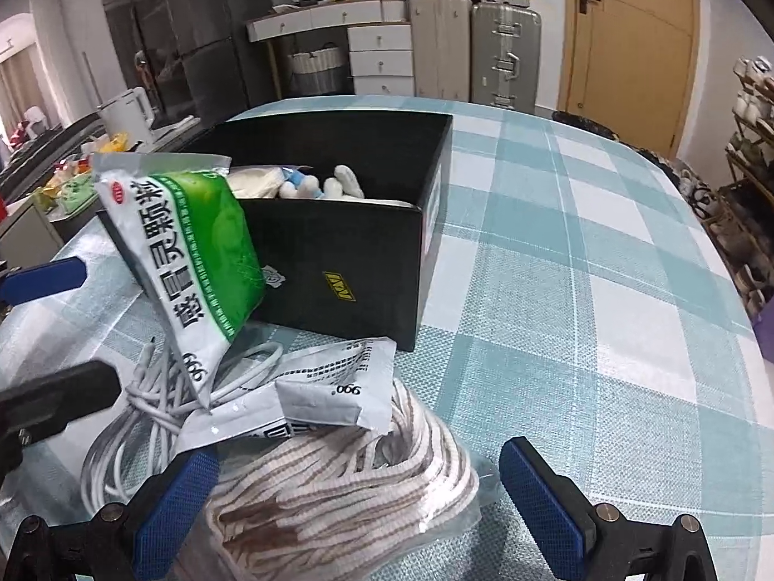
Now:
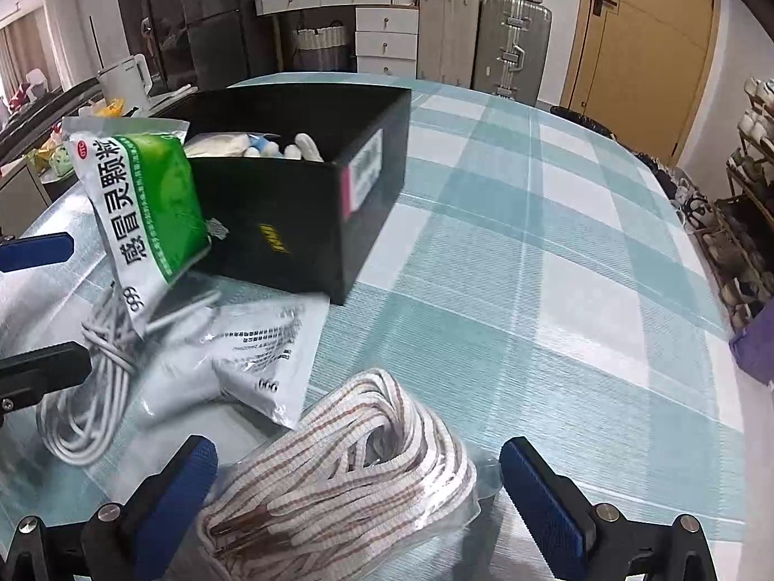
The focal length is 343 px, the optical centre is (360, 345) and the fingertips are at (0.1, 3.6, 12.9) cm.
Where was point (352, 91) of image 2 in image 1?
[387, 119]
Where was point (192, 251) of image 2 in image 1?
[251, 306]
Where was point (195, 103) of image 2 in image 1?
[225, 136]
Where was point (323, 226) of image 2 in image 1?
[397, 272]
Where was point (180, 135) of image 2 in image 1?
[222, 172]
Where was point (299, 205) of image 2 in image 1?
[369, 251]
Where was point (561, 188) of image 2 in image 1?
[591, 205]
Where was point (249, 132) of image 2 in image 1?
[281, 165]
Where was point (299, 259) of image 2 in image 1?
[366, 306]
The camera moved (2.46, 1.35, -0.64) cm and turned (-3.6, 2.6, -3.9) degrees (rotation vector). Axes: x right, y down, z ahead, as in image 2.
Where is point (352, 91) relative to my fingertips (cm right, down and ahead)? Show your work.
Same point in image 1: (387, 119)
Lens distortion: too large to triangulate
Estimated depth ~ 16.8 cm
Right of the camera ~ -0.5 cm
Down from the camera ~ -15.6 cm
From the fingertips = (right, down, depth) - fingertips = (-0.5, -15.6, 16.8) - (0.1, 3.6, 12.9) = (-0.6, -19.2, 3.9) cm
Between the fingers? no
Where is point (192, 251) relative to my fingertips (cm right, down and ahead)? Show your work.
Same point in image 1: (251, 306)
Lens distortion: too large to triangulate
Estimated depth ~ 12.2 cm
Right of the camera ~ -6.7 cm
Down from the camera ~ -3.8 cm
From the fingertips = (right, down, depth) - fingertips = (-6.7, -3.8, 12.2) - (0.1, 3.6, 12.9) = (-6.8, -7.4, -0.7) cm
Between the fingers? no
